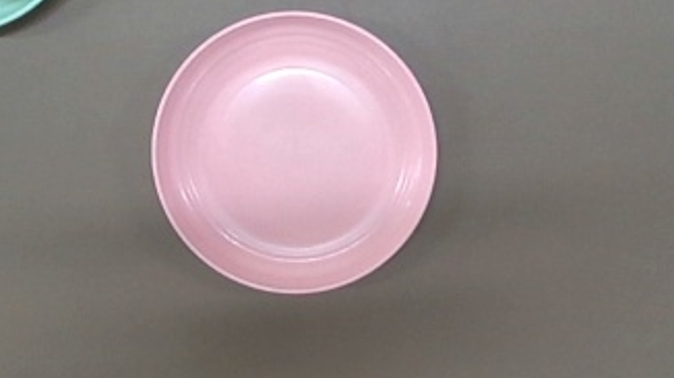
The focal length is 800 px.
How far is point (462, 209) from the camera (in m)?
0.588
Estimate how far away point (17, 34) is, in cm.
56.9
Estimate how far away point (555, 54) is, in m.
0.572
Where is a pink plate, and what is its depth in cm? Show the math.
Position in the image: (292, 133)
Edges: (154, 152), (435, 152)
Apparent size = 435 - 154 = 281 px
Real size ≈ 19.6 cm
Depth = focal length * real size / apparent size = 800 * 19.6 / 281 = 55.8 cm
